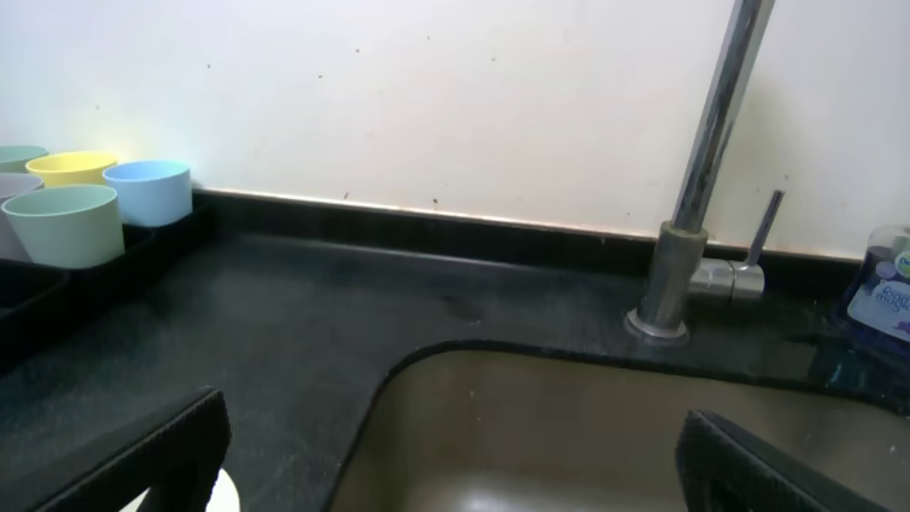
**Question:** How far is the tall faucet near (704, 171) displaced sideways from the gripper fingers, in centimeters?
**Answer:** 16.9 cm right to line up with the tall faucet near (704, 171).

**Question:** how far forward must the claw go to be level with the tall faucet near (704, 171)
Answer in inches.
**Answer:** 10.6 in or so.

